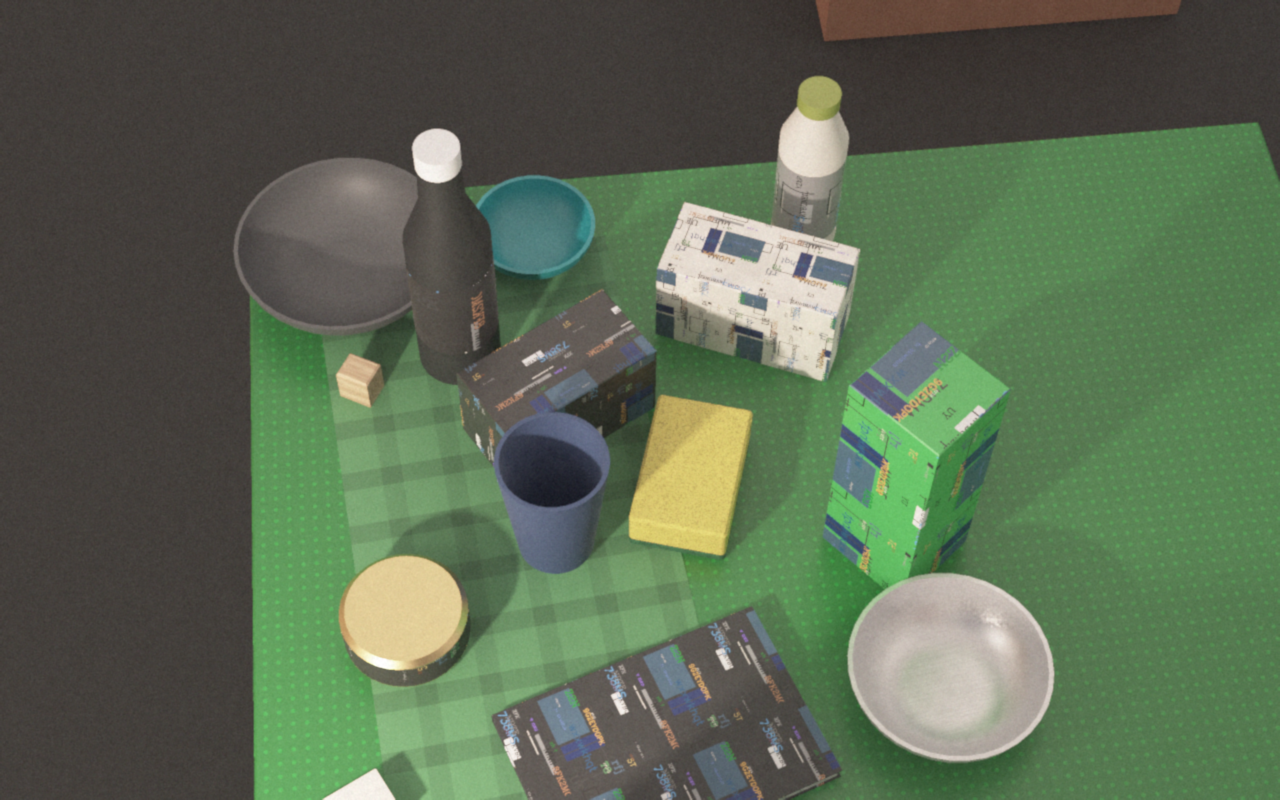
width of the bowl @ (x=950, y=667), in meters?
0.13 meters
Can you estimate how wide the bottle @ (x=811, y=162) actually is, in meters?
0.05 meters
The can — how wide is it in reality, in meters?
0.08 meters
